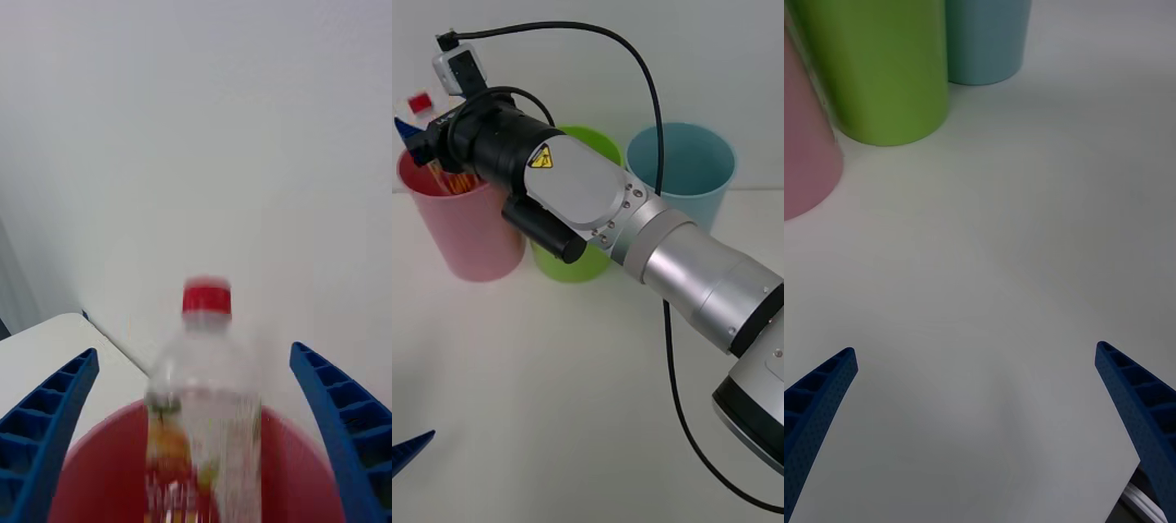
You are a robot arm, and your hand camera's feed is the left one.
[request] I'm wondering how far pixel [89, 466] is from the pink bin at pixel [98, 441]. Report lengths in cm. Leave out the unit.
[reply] 1.4
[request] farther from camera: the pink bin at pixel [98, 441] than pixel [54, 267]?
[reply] No
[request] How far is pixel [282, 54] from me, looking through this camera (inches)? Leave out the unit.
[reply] 8.9
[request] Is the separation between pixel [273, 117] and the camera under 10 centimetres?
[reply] No
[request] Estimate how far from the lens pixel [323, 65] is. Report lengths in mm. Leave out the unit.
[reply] 209
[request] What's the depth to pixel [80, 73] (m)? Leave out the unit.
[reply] 0.412
